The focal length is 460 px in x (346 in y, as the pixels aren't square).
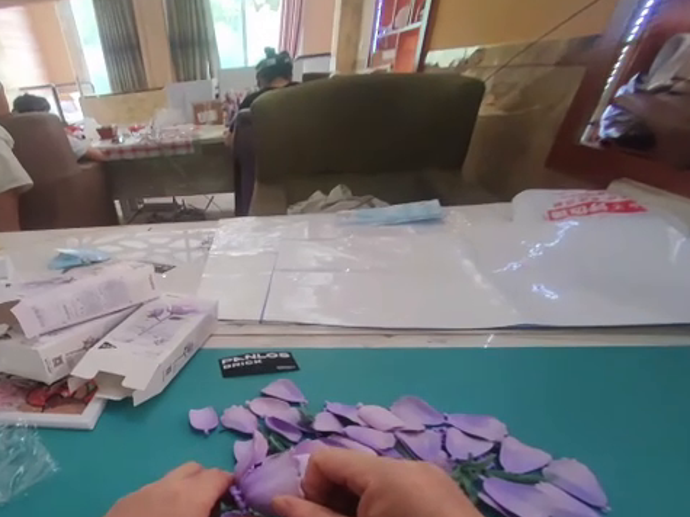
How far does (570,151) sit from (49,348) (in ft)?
4.982

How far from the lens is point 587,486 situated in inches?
15.24

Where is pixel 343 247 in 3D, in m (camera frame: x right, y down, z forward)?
(-0.007, -0.023, 0.931)

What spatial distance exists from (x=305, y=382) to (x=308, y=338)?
107 millimetres

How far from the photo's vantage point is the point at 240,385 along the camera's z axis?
47.7cm

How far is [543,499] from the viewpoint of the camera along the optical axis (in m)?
0.361

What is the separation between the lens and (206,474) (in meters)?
0.239

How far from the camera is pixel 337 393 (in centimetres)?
47.4

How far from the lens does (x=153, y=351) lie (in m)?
0.440

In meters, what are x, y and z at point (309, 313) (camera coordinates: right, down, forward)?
(-0.045, 0.100, 0.652)

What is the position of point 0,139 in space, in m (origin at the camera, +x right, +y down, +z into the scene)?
(-1.633, -0.805, 2.090)

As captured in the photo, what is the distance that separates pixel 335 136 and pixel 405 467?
66.72 inches

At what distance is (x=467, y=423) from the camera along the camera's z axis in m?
0.447

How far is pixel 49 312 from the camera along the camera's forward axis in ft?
1.413

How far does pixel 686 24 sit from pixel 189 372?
54.43 inches

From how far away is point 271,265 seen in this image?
2.766 feet
